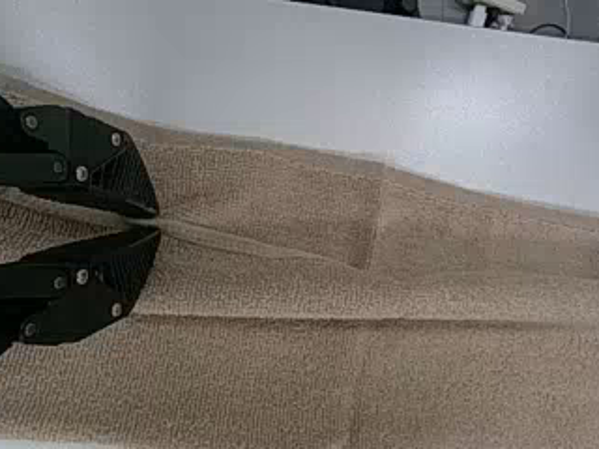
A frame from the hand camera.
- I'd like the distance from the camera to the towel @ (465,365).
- 236 mm
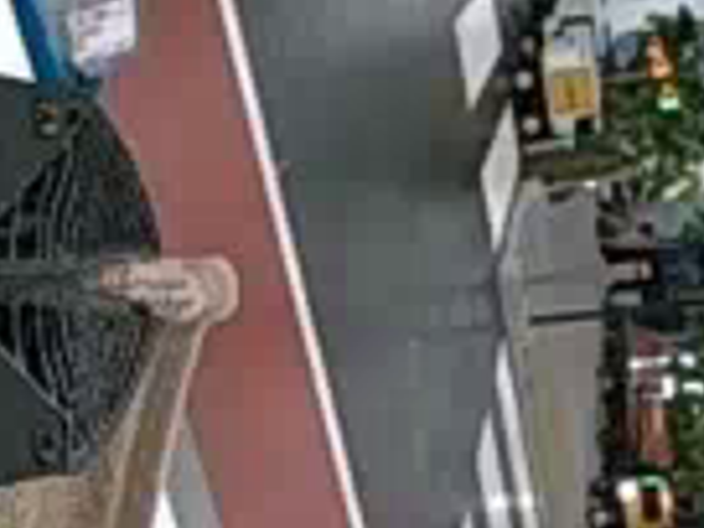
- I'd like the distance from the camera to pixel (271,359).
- 3172 mm
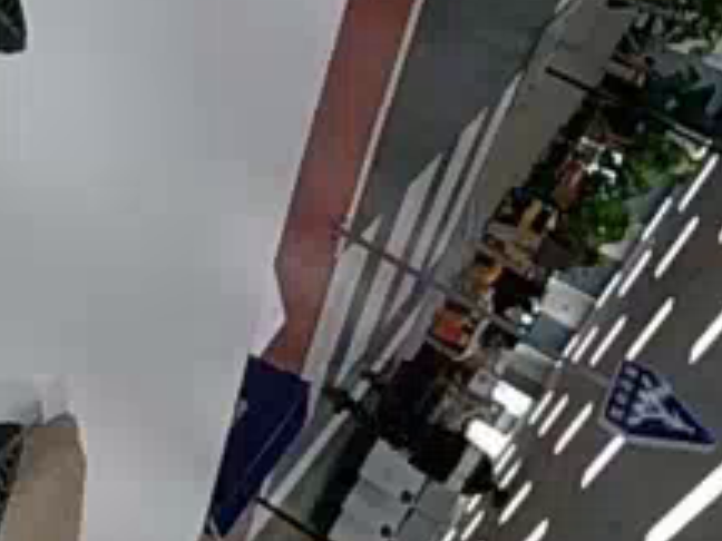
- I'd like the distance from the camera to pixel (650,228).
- 10740 mm
